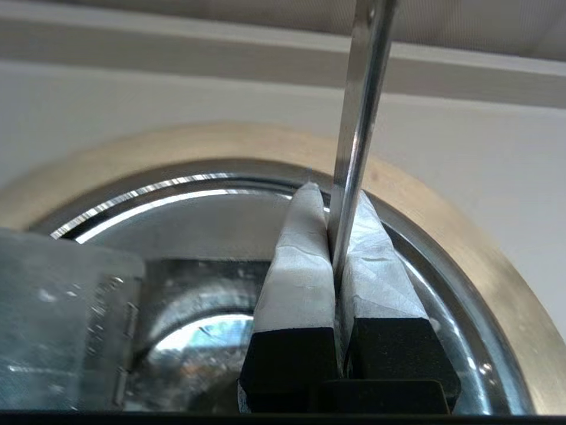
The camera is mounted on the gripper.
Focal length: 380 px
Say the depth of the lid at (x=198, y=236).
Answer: 193 mm.
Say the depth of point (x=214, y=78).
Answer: 263 mm.
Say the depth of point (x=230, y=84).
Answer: 263 mm.
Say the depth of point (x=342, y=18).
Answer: 252 mm.
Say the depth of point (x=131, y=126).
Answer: 234 mm.
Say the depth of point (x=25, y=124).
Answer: 223 mm.
